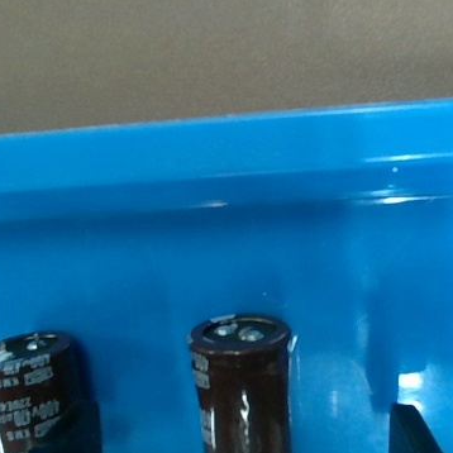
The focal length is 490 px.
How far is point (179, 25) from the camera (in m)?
0.145
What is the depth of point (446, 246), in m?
0.146
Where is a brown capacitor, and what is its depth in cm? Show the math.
Position in the image: (244, 423)
Edges: (203, 428), (290, 427)
Size in the image = √((290 - 203)² + (428 - 427)²) = 87 px
Actual size ≈ 2.5 cm
Distance = focal length · actual size / size in the image = 490 · 2.5 / 87 = 14.1 cm
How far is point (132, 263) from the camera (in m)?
0.157
